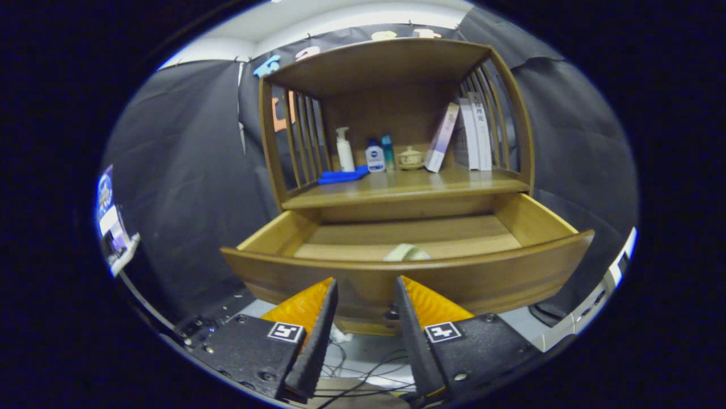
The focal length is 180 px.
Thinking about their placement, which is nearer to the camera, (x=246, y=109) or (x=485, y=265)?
(x=485, y=265)

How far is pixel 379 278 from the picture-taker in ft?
0.481

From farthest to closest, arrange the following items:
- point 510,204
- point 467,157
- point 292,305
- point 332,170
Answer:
point 332,170
point 467,157
point 510,204
point 292,305

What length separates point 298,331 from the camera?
0.060 meters

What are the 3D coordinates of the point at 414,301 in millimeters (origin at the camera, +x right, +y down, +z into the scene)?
(30, 69, 100)

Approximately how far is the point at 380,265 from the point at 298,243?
1.025 feet

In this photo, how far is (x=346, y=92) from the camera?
550 millimetres

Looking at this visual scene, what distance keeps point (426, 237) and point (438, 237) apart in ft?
0.083

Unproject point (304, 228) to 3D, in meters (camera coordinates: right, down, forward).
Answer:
(-0.159, 0.062, 0.432)

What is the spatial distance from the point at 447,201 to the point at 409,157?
217 millimetres

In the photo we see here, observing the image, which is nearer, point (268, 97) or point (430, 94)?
point (268, 97)

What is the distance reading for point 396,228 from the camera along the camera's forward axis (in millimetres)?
442

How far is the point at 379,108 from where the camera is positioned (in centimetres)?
56.7

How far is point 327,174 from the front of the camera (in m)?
0.581

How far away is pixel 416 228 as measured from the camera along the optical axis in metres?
0.423

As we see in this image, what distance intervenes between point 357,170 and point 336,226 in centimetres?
26.7

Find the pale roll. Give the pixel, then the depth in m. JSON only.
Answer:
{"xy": [406, 253], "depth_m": 0.266}

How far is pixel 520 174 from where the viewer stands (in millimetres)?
282
